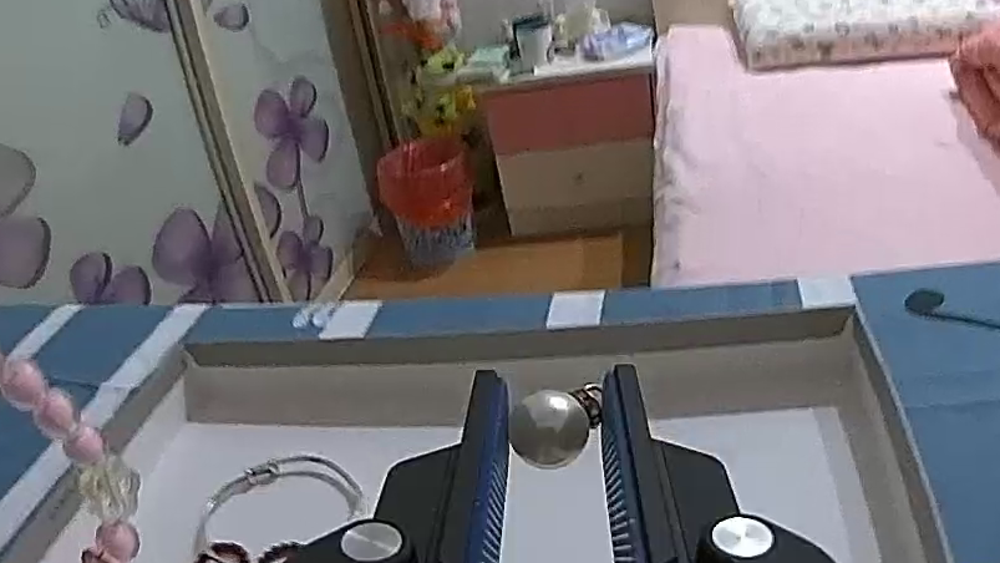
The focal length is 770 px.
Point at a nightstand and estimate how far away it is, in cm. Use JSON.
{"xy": [573, 125], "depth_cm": 196.8}
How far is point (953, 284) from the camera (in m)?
0.353
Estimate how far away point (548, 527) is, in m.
0.262
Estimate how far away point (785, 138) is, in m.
1.334
